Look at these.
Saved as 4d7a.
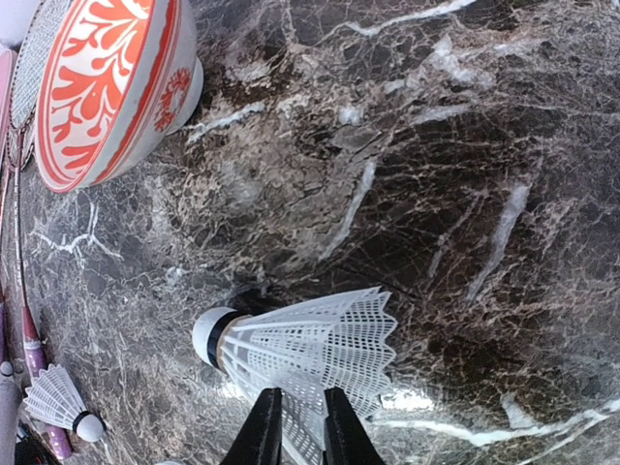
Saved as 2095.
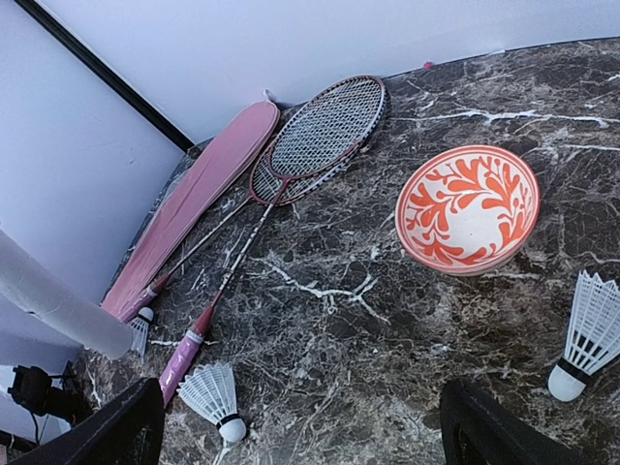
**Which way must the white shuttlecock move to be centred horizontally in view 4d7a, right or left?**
Right

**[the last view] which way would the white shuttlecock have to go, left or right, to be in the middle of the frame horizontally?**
Right

